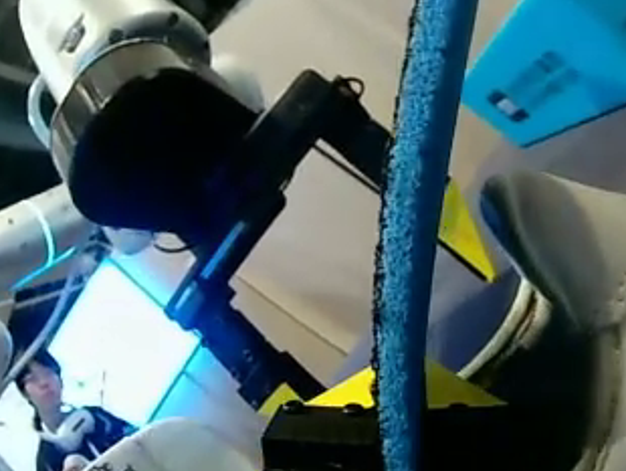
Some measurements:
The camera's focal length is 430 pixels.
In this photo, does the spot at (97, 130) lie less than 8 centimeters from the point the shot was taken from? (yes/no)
No.

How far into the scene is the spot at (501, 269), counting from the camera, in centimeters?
38.8 centimeters.

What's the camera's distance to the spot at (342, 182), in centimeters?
162.3 centimeters.

